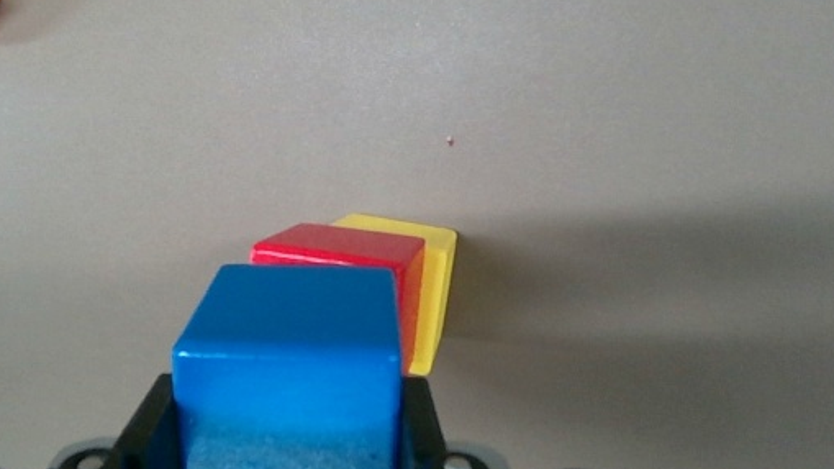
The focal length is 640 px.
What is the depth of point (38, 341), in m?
0.345
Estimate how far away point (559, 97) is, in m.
0.265
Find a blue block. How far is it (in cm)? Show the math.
Pixel: (289, 350)
Endpoints: (176, 399), (398, 399)
Apparent size = 398 - 176 = 222 px
Actual size ~ 4.8 cm
Depth = focal length * actual size / apparent size = 640 * 4.8 / 222 = 13.8 cm
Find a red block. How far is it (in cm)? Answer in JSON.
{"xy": [310, 243], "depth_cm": 21.0}
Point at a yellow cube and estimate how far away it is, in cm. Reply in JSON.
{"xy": [441, 240], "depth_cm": 26.3}
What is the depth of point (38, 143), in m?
0.334
